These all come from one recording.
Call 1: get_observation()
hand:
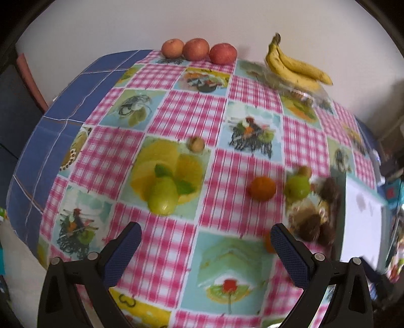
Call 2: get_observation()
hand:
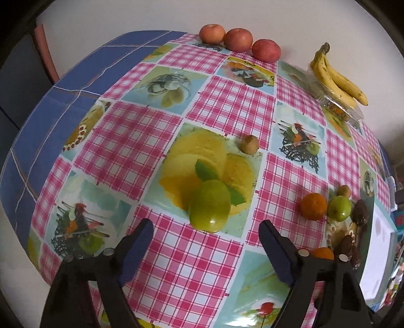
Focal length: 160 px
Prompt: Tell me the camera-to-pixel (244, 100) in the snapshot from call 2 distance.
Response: 22.2 centimeters

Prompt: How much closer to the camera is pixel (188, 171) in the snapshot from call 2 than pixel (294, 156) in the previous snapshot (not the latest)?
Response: 7.6 centimeters

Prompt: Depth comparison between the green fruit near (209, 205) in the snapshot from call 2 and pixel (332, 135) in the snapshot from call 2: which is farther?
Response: Pixel (332, 135) in the snapshot from call 2

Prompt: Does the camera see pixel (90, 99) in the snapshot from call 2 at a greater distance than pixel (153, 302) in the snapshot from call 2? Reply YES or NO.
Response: YES

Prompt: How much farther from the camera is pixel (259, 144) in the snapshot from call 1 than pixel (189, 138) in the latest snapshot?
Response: 6.3 centimeters

